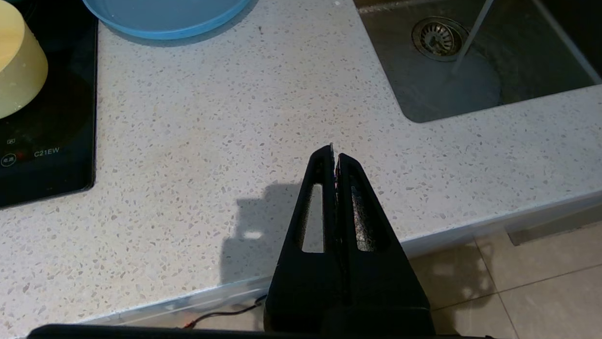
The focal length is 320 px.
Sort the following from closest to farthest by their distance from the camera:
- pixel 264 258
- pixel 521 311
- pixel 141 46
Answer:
pixel 264 258 < pixel 141 46 < pixel 521 311

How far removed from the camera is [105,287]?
0.24m

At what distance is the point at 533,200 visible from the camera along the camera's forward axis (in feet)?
0.87

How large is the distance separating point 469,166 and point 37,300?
364 millimetres

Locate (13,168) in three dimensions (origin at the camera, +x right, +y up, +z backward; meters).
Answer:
(-0.253, 0.001, -0.275)

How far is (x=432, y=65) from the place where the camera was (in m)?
0.59

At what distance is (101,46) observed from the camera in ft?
1.09

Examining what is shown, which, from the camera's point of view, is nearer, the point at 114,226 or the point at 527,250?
the point at 114,226

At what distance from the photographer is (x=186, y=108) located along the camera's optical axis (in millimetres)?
303

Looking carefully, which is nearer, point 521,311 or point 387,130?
point 387,130

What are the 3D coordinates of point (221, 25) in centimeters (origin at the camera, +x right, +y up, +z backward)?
(-8.8, 15.7, -34.6)

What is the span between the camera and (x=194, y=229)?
25.6 cm

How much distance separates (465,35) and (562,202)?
472mm

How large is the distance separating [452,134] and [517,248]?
3.110ft

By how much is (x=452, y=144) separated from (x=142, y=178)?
0.28 metres

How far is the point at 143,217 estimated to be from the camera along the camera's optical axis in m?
0.26

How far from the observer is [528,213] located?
268 millimetres

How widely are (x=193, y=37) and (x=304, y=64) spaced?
0.12 m

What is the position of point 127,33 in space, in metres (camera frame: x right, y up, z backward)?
(-0.176, 0.138, -0.318)

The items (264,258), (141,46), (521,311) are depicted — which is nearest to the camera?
(264,258)

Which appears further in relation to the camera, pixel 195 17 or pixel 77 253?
pixel 195 17

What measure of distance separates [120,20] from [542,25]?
2.444ft

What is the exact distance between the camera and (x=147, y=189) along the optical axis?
27.0cm
